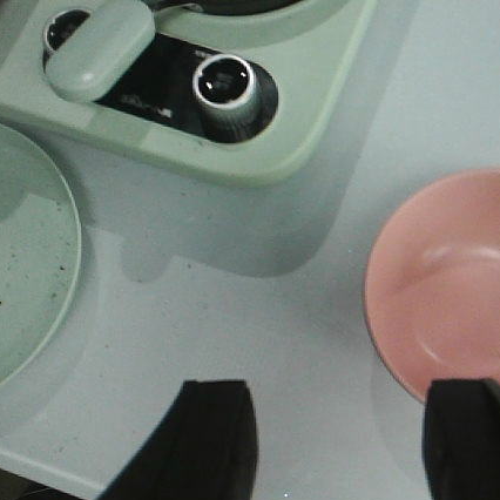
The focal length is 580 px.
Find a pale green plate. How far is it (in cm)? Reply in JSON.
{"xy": [18, 241], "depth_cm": 35.8}
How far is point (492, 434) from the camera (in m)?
0.094
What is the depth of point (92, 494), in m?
0.327
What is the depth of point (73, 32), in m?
0.305
